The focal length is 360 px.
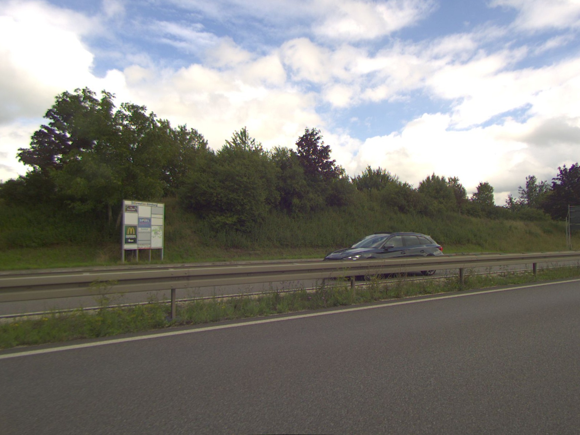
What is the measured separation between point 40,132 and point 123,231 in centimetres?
927

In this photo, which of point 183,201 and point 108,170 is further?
point 183,201

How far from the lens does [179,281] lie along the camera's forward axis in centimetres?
594

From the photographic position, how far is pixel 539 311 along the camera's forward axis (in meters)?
6.40

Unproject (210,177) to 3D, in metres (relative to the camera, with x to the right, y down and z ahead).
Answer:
(-5.91, -2.84, 26.51)

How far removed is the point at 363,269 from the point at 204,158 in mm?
22566

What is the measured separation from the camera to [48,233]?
2006cm

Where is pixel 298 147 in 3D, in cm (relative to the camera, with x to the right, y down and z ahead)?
(83, -644, 3435)

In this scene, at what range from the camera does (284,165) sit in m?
33.4

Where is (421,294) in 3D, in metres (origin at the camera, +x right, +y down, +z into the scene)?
(2.92, 1.63, 7.87)

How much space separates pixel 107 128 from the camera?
66.0ft

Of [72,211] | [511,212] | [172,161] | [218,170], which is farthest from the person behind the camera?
[511,212]

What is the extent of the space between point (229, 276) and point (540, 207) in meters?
58.6

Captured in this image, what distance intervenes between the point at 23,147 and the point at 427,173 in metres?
49.0

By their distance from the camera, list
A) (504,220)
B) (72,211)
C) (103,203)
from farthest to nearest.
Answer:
1. (504,220)
2. (103,203)
3. (72,211)

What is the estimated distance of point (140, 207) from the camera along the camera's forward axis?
20379mm

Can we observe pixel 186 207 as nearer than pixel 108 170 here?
No

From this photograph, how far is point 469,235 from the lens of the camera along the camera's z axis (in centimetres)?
3893

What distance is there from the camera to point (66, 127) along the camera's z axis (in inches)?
801

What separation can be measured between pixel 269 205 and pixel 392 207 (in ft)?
49.1

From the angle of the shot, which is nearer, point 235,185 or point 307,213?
point 235,185

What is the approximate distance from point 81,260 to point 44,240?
11.7 ft

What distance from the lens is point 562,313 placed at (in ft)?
20.4
